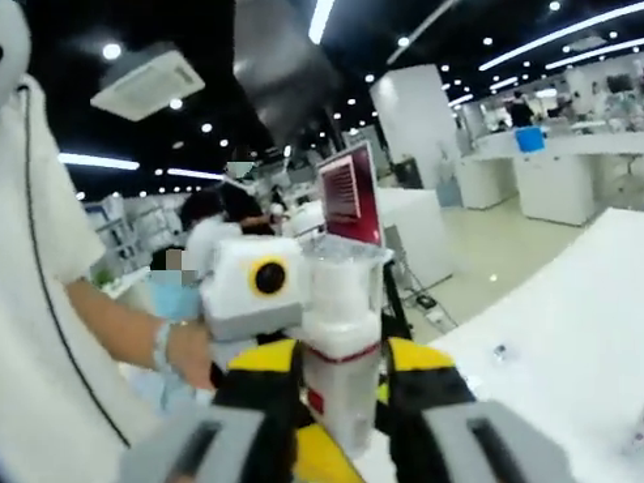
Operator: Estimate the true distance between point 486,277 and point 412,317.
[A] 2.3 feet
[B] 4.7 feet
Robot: [A]
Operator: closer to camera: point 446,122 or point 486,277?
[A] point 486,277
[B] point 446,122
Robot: [A]
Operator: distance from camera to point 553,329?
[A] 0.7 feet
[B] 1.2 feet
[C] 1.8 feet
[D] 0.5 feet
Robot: [B]
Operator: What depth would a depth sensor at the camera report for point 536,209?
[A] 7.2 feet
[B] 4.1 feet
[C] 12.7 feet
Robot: [A]
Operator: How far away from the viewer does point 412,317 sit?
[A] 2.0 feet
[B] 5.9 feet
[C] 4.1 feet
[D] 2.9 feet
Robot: [B]
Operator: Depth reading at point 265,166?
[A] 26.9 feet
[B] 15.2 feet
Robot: [B]
